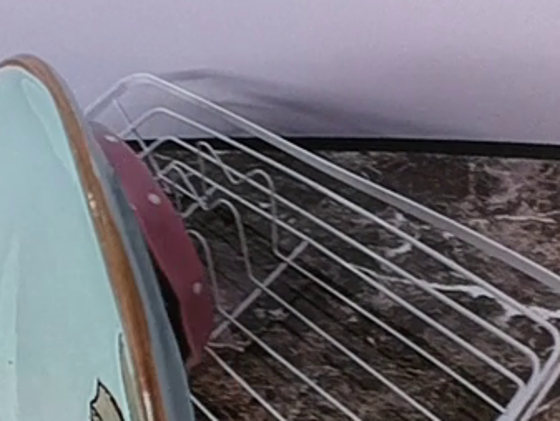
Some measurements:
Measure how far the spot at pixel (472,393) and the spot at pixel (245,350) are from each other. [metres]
roughly 0.166 m
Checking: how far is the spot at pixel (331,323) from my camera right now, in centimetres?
roughly 40.5 cm
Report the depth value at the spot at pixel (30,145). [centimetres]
roughly 13.8 cm
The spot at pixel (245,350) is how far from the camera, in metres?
roughly 0.408 m
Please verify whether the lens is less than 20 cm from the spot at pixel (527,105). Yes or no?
no
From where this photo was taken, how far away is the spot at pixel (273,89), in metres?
roughly 0.519 m
